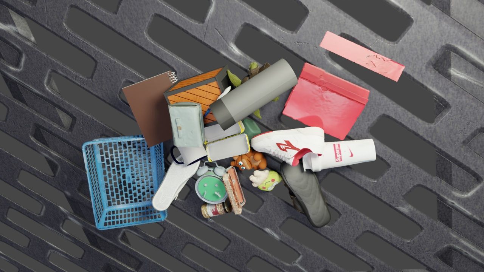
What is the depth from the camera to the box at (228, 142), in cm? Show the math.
Opposite edges: (206, 150), (247, 136)
True span parallel to the image plane ≈ 14.4 cm
Span in pixels = √((247 − 206)² + (150 − 136)²) = 43 px
Focal length ≈ 350 px
Depth = focal length × true span ÷ span in pixels = 350 × 14.4 ÷ 43 = 117.2 cm
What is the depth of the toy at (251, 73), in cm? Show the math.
Opposite edges: (226, 70), (278, 99)
True span parallel to the image plane ≈ 17.9 cm
Span in pixels = √((278 − 226)² + (99 − 70)²) = 60 px
Depth = focal length × true span ÷ span in pixels = 350 × 17.9 ÷ 60 = 104.4 cm
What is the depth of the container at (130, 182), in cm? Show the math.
Opposite edges: (124, 136), (124, 227)
True span parallel to the image plane ≈ 32.9 cm
Span in pixels = 227 − 136 = 91 px
Depth = focal length × true span ÷ span in pixels = 350 × 32.9 ÷ 91 = 126.5 cm
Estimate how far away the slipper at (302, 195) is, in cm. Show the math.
Opposite edges: (288, 164), (317, 227)
True span parallel to the image plane ≈ 23.8 cm
Span in pixels = √((317 − 288)² + (227 − 164)²) = 69 px
Depth = focal length × true span ÷ span in pixels = 350 × 23.8 ÷ 69 = 120.7 cm
